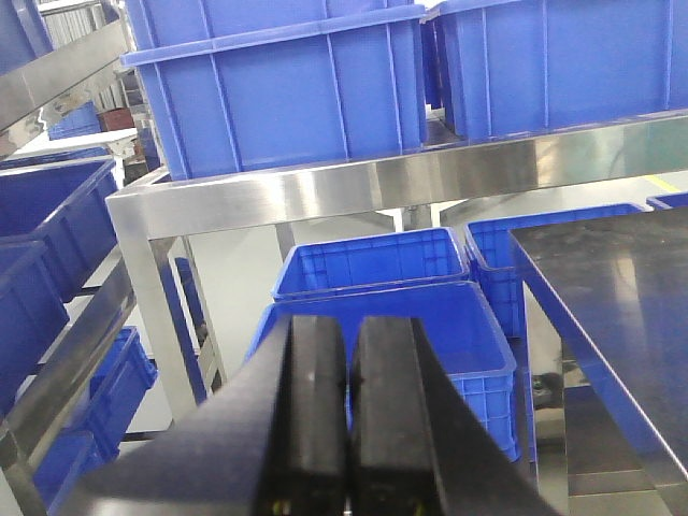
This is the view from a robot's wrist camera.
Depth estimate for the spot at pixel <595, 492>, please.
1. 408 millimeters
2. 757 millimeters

2

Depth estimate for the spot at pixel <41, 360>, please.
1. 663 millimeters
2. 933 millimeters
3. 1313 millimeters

2

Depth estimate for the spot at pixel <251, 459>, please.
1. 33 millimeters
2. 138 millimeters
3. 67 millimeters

3

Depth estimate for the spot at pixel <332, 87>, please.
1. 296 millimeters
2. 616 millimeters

2

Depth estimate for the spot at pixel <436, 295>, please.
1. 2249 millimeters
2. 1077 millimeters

2

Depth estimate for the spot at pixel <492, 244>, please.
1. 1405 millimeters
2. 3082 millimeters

1

